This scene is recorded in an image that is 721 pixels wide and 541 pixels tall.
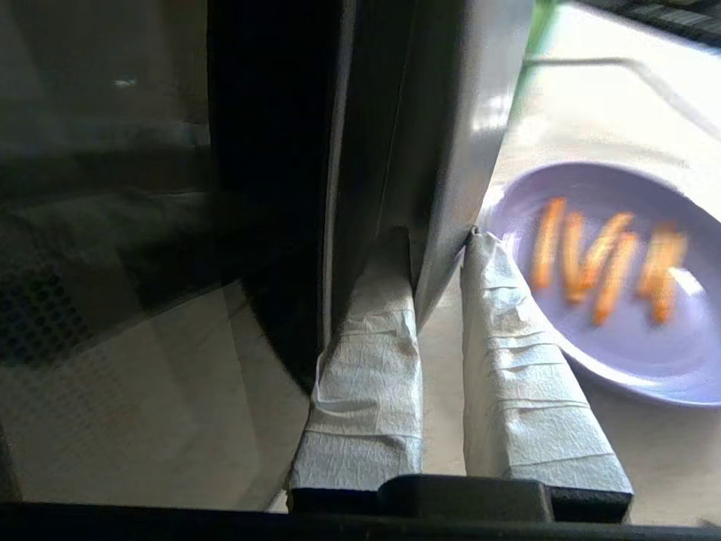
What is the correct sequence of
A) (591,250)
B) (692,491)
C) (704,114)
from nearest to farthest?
(692,491) < (591,250) < (704,114)

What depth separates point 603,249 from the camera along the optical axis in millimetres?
327

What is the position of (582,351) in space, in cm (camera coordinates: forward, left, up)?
(27.9, -13.2, -4.8)

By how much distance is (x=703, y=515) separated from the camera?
0.742 feet

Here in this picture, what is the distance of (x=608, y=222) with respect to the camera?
340mm

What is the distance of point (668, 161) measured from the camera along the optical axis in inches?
16.55

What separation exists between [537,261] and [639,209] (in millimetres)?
99

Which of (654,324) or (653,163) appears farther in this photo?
(653,163)

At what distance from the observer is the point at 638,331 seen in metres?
0.294

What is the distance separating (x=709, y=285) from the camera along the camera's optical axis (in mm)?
318

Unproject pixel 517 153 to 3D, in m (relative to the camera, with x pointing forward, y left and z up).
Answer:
(0.398, -0.132, 0.098)

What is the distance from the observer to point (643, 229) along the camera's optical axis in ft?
1.108

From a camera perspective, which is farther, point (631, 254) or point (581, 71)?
point (581, 71)

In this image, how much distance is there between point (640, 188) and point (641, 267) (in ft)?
0.207

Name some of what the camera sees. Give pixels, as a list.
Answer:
- door (461, 113)

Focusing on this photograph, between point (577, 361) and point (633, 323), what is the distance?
2.90 inches

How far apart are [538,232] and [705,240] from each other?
12.3 cm

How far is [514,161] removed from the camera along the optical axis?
391mm
